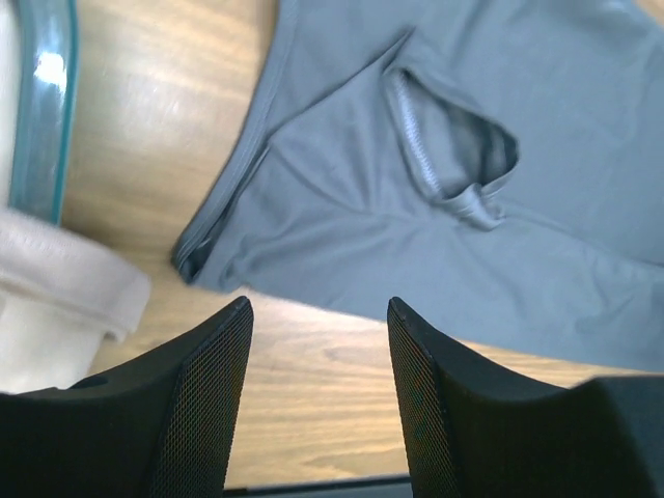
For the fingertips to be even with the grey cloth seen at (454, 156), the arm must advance 164 millimetres.
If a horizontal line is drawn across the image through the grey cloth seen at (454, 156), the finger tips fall below it.
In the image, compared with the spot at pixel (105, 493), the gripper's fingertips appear higher.
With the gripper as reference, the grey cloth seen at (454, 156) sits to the right.
